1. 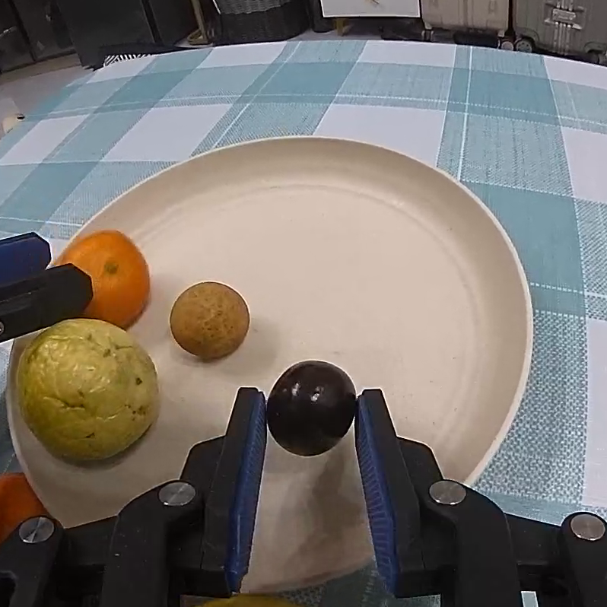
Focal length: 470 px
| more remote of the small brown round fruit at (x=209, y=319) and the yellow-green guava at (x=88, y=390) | the small brown round fruit |
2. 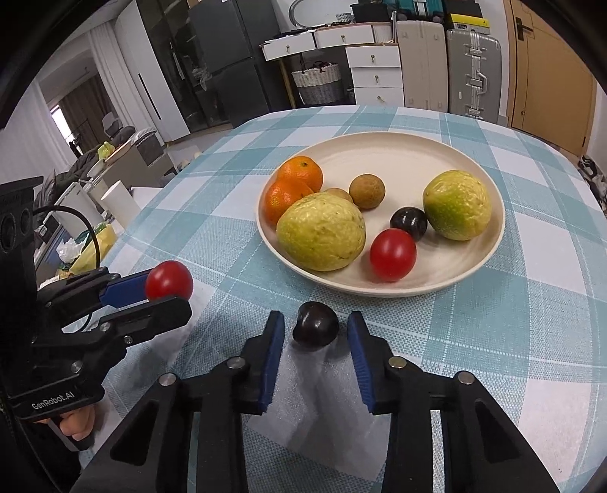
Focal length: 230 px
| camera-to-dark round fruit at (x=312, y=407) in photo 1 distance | 5 inches |
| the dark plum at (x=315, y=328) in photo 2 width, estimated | 1 inch |
